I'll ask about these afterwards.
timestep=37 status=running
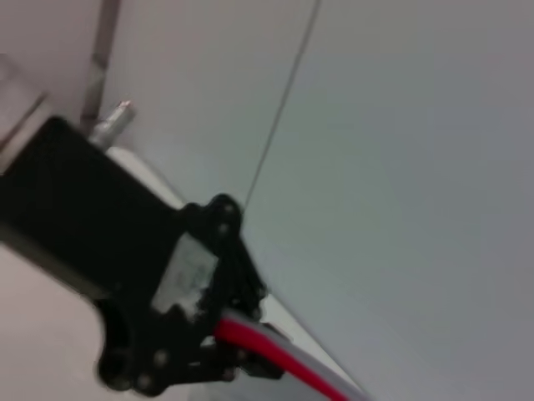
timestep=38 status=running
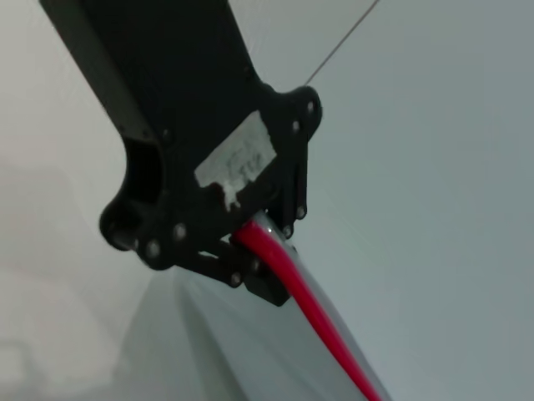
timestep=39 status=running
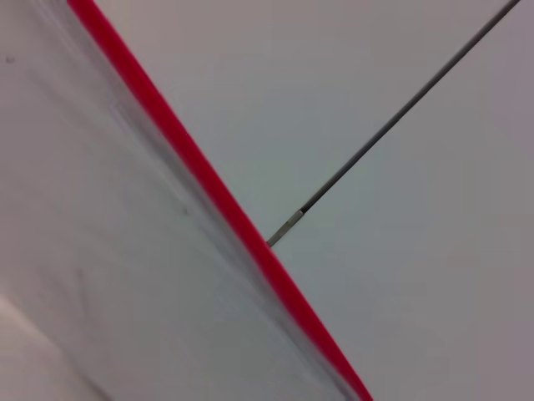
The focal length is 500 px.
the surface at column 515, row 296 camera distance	285 mm.
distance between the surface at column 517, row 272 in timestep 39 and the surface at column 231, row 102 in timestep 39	195 mm.
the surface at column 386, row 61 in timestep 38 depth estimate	389 mm.
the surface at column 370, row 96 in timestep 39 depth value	289 mm.
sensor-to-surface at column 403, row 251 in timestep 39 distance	301 mm.
